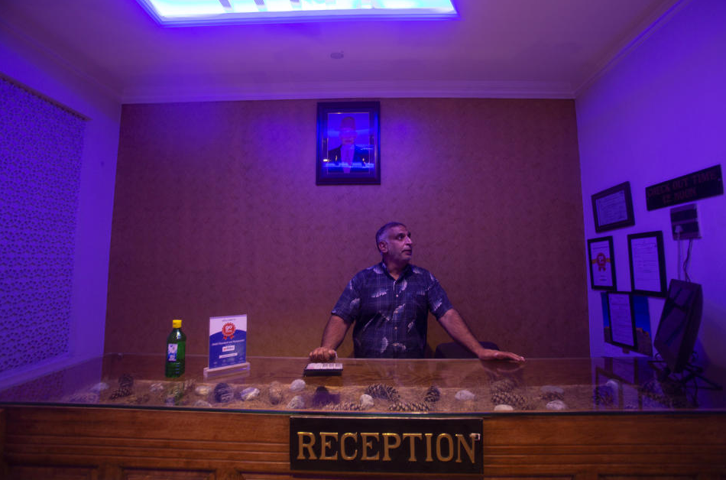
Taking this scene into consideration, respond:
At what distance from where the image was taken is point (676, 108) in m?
1.92

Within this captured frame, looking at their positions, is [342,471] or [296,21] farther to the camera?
[296,21]

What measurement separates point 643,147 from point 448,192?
1311mm

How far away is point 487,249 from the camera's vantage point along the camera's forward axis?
278cm

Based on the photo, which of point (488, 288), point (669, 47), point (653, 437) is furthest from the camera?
point (488, 288)

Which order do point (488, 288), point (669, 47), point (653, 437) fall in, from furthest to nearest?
point (488, 288) > point (669, 47) > point (653, 437)

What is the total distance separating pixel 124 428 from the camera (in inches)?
40.4

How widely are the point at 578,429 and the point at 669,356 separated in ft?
2.37

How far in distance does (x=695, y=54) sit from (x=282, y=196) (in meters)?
2.84

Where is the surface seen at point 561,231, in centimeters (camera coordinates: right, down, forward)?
(168, -7, 277)

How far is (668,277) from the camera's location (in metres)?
1.98

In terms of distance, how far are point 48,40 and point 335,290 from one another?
2.74 m

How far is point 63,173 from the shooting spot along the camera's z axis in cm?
250

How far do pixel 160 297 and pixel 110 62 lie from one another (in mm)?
1921

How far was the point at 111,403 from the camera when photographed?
103 cm

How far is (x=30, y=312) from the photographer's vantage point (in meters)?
2.26

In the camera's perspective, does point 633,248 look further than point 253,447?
Yes

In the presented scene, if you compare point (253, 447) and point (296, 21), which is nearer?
point (253, 447)

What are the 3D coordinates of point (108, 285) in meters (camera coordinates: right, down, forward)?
(-2.25, 0.40, 2.87)

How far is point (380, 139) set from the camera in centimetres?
285

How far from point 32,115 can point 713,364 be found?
449 centimetres

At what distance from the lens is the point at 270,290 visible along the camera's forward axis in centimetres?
281

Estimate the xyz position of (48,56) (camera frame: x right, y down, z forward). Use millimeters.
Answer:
(-2289, -1337, 2363)
